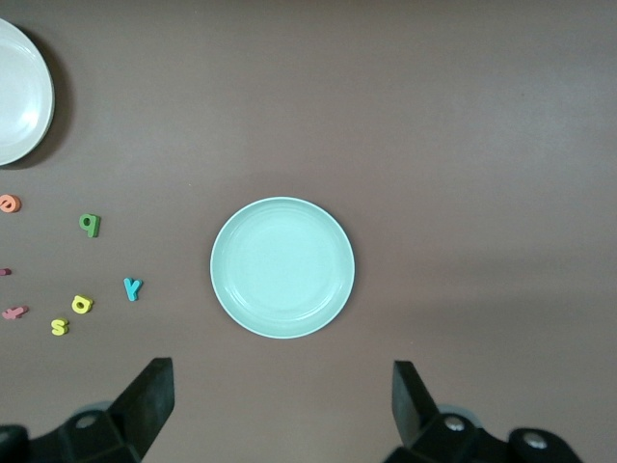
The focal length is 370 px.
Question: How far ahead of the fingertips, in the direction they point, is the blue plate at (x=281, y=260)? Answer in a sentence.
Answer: The axial distance from the jaws to the blue plate is 369 millimetres.

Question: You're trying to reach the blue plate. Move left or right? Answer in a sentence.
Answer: To bring the tool in line with the blue plate, nudge it left.

